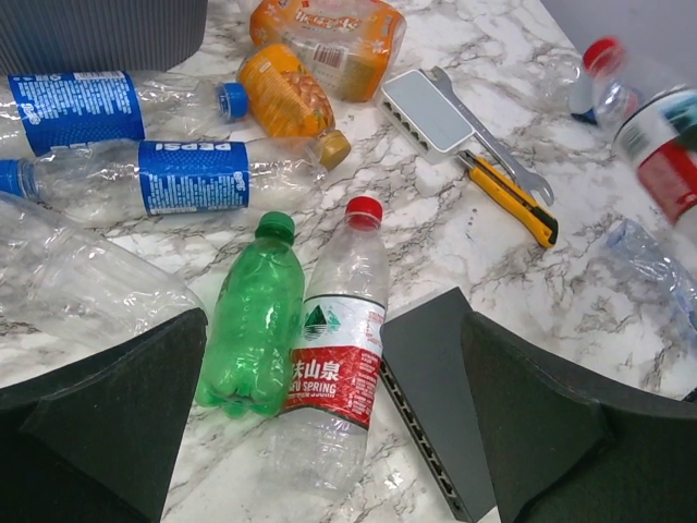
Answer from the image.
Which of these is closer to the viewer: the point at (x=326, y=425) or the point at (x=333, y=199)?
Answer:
the point at (x=326, y=425)
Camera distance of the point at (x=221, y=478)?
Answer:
0.286 m
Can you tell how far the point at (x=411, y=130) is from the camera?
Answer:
0.459 m
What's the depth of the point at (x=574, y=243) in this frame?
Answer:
0.492 m
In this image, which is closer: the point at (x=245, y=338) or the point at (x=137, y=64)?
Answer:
the point at (x=245, y=338)
